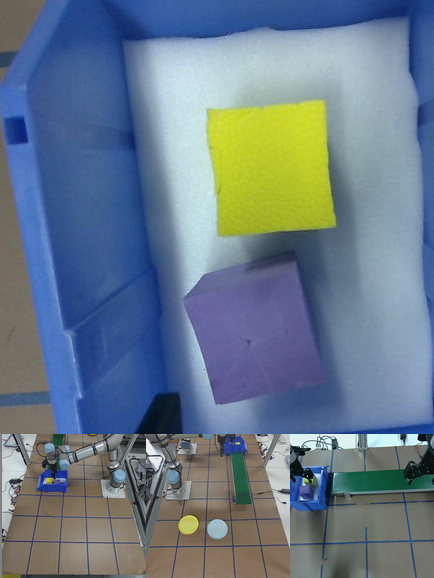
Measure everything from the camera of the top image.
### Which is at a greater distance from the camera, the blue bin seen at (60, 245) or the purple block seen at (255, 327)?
The purple block

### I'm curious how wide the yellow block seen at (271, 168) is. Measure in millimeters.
Roughly 54 mm

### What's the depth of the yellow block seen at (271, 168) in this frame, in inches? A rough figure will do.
Roughly 9 in

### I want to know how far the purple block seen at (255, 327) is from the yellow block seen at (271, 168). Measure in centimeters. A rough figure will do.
Roughly 8 cm

